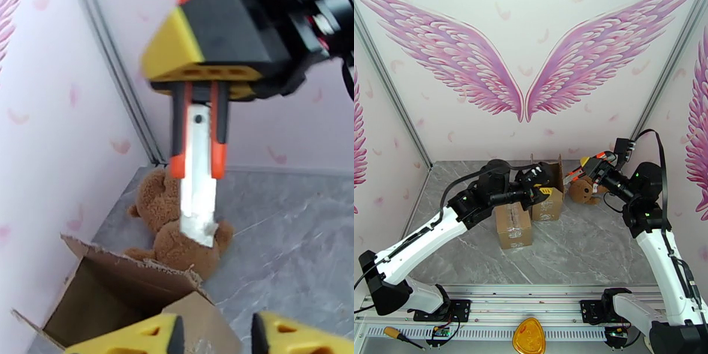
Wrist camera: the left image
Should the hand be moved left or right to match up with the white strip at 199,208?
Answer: left
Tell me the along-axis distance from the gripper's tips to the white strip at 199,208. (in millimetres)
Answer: 85 mm
